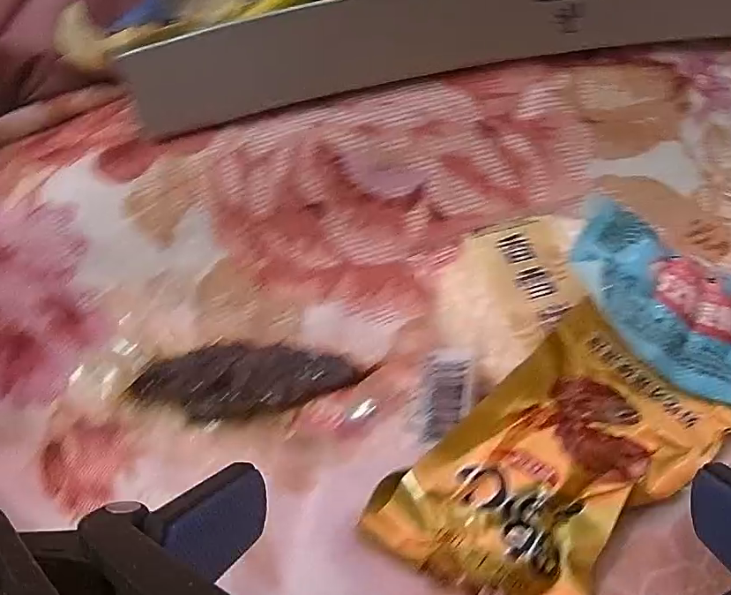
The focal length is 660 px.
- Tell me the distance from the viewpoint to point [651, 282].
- 0.184 m
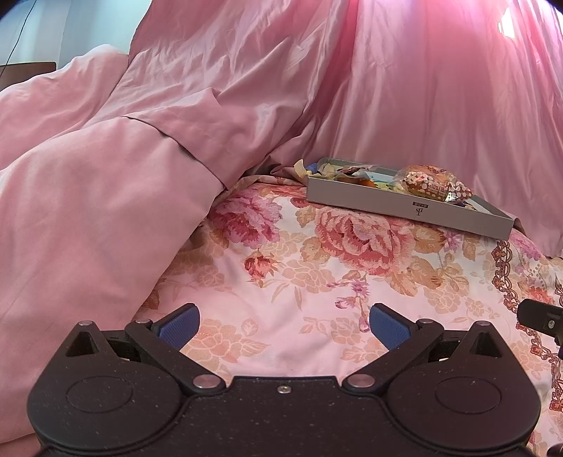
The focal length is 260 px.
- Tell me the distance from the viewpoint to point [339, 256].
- 0.356 m
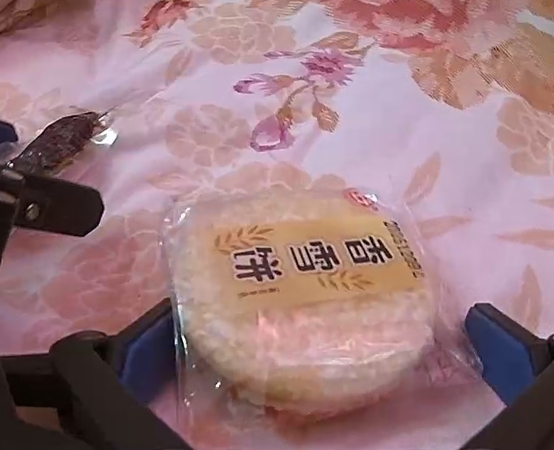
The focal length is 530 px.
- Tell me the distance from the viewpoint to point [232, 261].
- 0.128 m
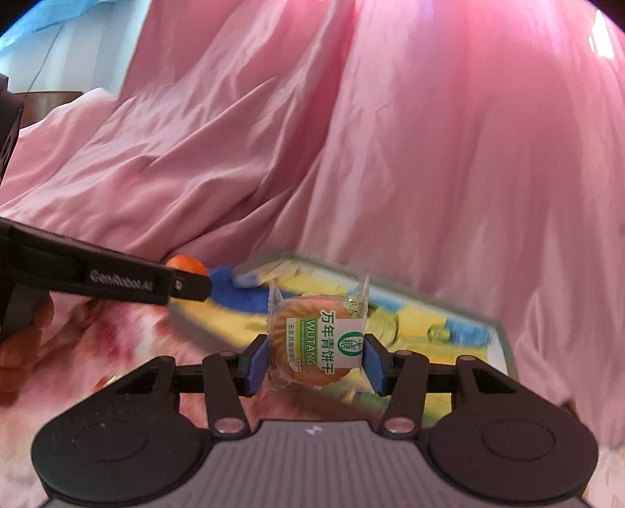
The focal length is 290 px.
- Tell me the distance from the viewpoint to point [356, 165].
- 0.373 m
